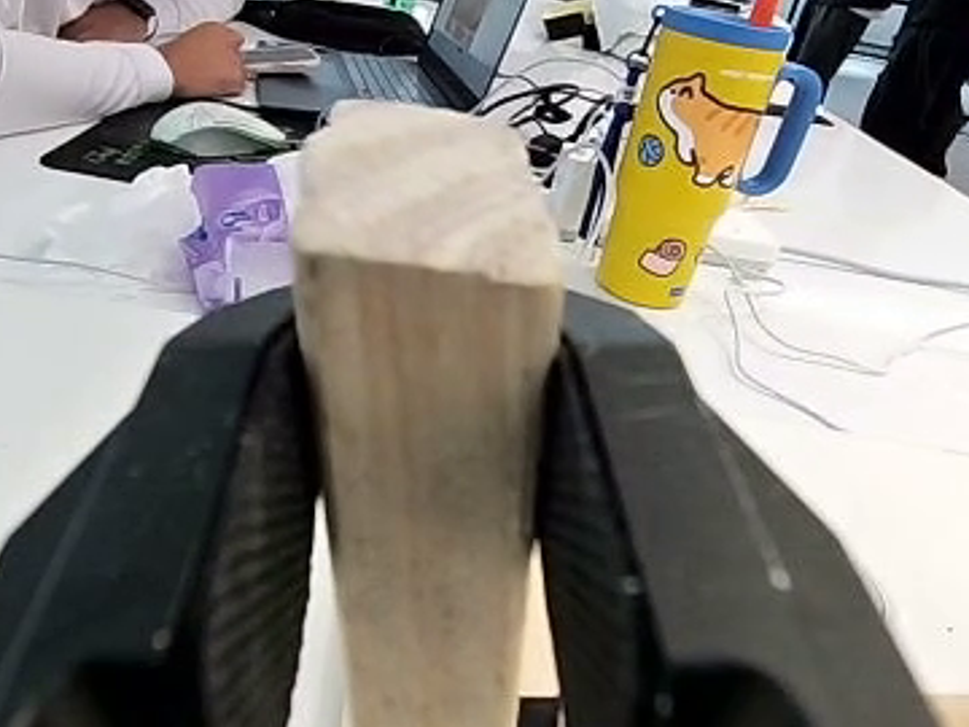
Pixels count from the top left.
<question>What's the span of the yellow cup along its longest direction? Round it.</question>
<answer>Roughly 21 cm</answer>
